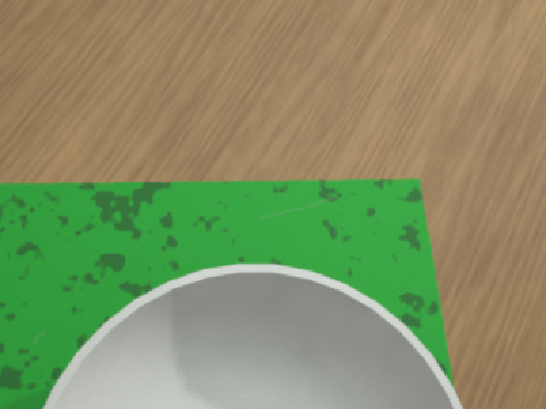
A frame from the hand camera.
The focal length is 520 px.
In this image, the depth of the bowl at (246, 392) is roughly 200 mm.
The range offset of the point at (179, 89) beyond the point at (7, 341) is 51 mm.
The camera sees the point at (397, 334) at a depth of 183 mm.
